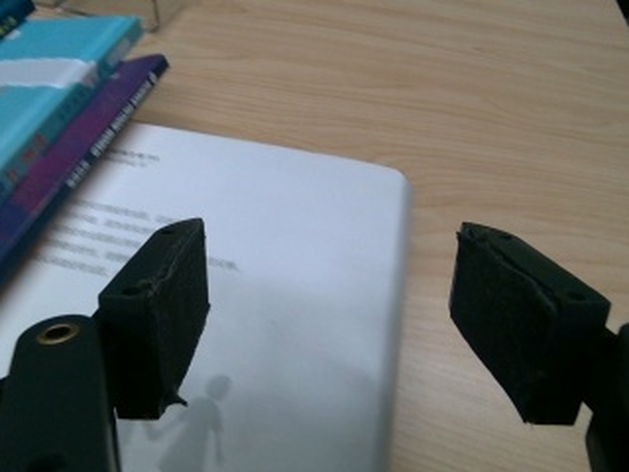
The purple book @ [89, 126] sits 16.5 cm from the camera.
The Euclidean distance from point [111, 179] to the purple book @ [89, 126] measures 2.4 cm.
The picture puts point [111, 179] at a depth of 16.2 cm.
Between point [69, 32] and point [339, 386], the one that comes first in depth is point [339, 386].
The picture puts point [344, 272] at a depth of 14.6 cm.
From where the picture was taken, point [236, 421] is about 11.4 cm away.
Point [608, 63] appears at a camera distance of 31.6 cm.
